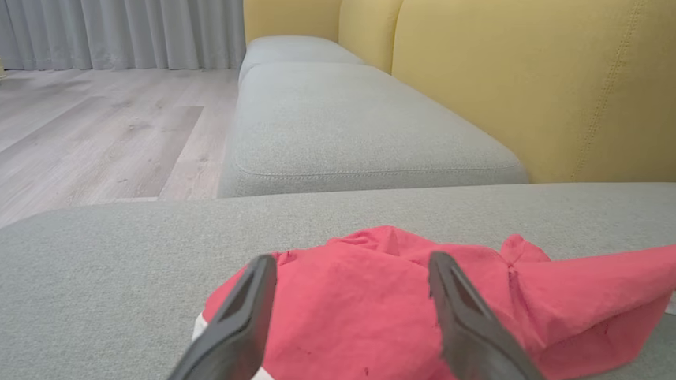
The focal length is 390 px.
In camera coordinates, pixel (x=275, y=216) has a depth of 41 centimetres.
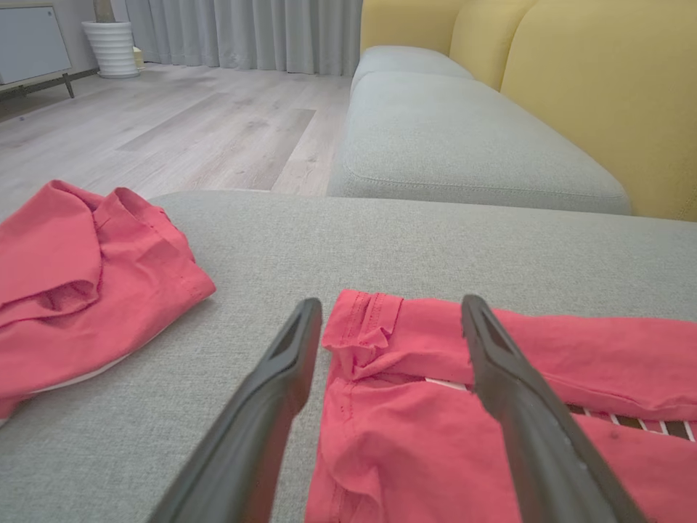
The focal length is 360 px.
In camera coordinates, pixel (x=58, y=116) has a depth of 199 centimetres.
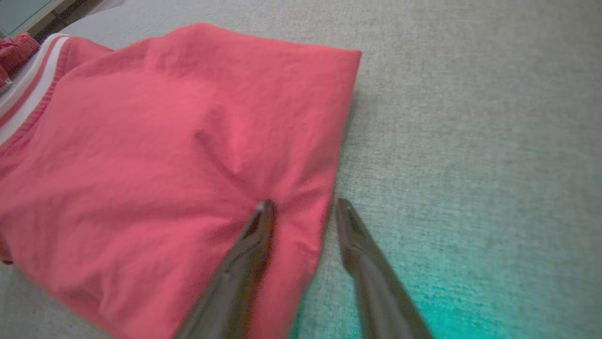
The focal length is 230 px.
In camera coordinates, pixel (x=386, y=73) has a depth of 13 centimetres.
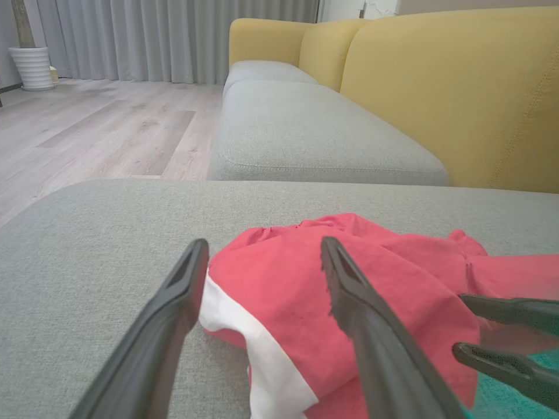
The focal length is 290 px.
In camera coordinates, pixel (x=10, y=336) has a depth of 18 centimetres.
